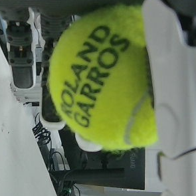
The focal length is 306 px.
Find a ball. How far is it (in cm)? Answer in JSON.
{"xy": [103, 78], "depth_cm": 10.0}
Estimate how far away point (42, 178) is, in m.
0.99
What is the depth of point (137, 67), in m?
0.10
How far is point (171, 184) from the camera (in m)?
0.09
